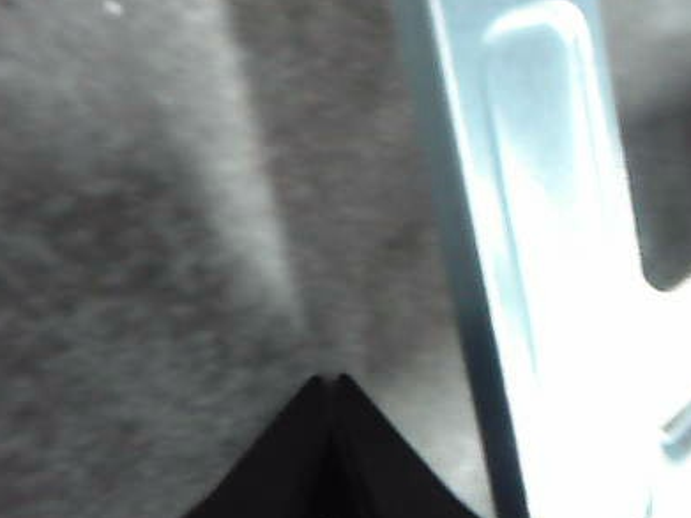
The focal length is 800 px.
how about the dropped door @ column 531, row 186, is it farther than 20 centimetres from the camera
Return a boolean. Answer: false
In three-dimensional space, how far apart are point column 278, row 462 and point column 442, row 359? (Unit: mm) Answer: Just about 55 millimetres.
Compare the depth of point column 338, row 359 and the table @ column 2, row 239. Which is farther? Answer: Farther: point column 338, row 359
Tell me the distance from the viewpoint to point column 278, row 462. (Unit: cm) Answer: Approximately 9.6 centimetres.
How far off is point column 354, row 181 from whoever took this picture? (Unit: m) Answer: The depth is 0.128 metres.
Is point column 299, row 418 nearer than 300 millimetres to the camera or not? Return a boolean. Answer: true
